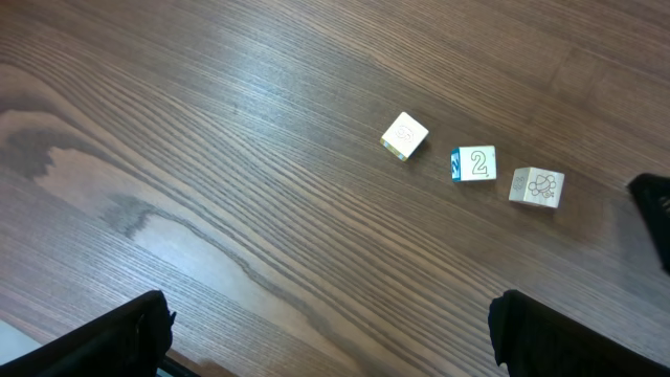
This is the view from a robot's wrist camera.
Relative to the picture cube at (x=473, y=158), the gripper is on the left.
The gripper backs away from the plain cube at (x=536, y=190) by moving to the left.
